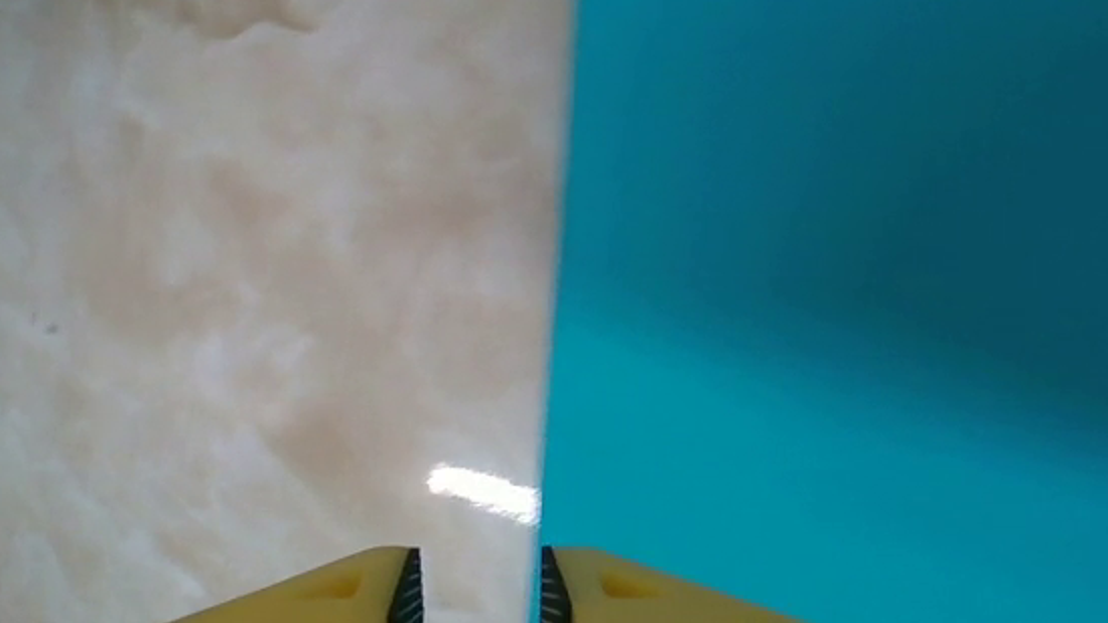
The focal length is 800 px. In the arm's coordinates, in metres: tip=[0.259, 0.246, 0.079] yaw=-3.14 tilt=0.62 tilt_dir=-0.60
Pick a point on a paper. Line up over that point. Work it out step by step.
Paper: at (841, 194)
Going straight down, the gripper lands at: (666, 431)
Error right in the picture ~ 0.029 m
Error up in the picture ~ 0.046 m
Picture right, in the arm's axes = (cos(yaw), sin(yaw)) = (cos(-3.14), sin(-3.14)) = (-1.000, -0.002)
Picture up, in the arm's axes = (-sin(yaw), cos(yaw)) = (0.002, -1.000)
Move = error right * picture right + error up * picture up = 0.029 * (-1.000, -0.002) + 0.046 * (0.002, -1.000) = (-0.029, -0.046) m
Target = tip + move = (0.259, 0.246) + (-0.029, -0.046) = (0.230, 0.200) m
Length of the move = sqrt((-0.029)**2 + (-0.046)**2) = 0.054 m
Lined up already (within 0.02 m)? 0.054 >= 0.02, so no
